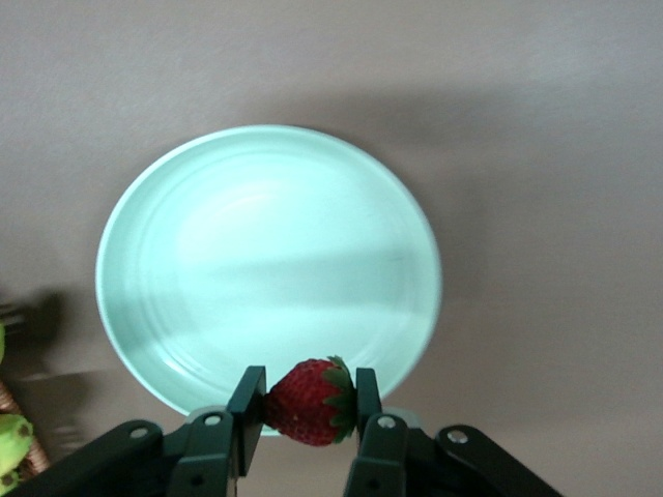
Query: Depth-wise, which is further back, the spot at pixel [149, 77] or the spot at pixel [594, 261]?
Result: That's the spot at pixel [594, 261].
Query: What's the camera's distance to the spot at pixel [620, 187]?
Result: Depth: 25.8 cm.
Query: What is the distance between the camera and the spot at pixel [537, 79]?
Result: Close to 23.2 cm.
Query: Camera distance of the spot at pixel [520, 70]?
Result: About 23.0 cm from the camera.
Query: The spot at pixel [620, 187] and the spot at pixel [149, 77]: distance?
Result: It comes to 29.3 cm.
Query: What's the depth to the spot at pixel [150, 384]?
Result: It's 24.7 cm away.
